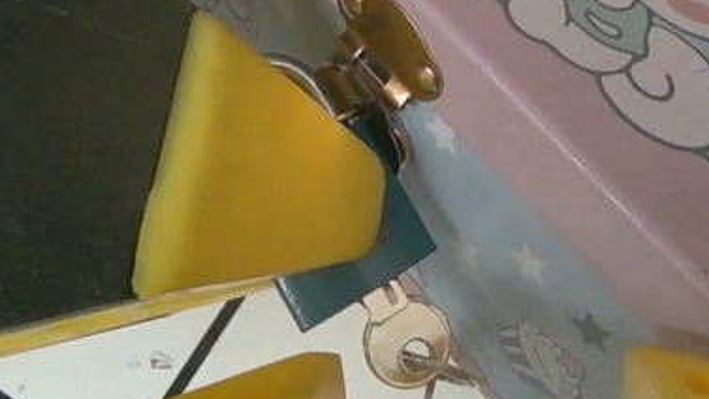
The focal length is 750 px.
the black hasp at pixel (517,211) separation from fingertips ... not in view
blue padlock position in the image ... (360,268)
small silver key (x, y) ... (405,337)
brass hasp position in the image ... (377,44)
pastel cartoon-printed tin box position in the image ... (655,14)
